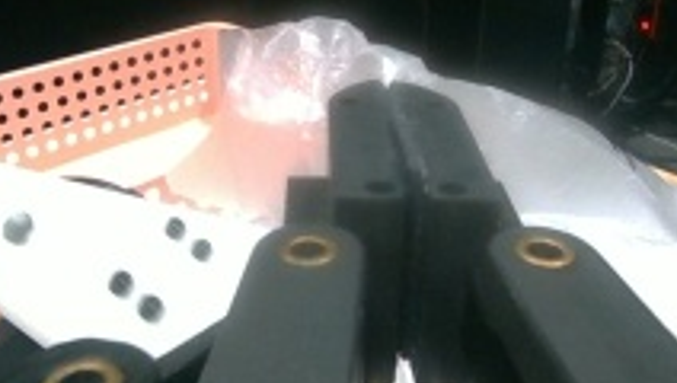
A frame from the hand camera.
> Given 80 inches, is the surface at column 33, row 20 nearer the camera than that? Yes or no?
yes
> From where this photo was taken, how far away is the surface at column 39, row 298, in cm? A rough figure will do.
13 centimeters
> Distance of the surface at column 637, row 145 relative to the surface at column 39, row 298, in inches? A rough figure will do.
79 inches
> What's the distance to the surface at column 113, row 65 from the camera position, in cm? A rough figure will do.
53 centimeters
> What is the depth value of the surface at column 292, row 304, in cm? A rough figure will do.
7 centimeters
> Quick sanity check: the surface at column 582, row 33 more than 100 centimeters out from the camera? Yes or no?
yes
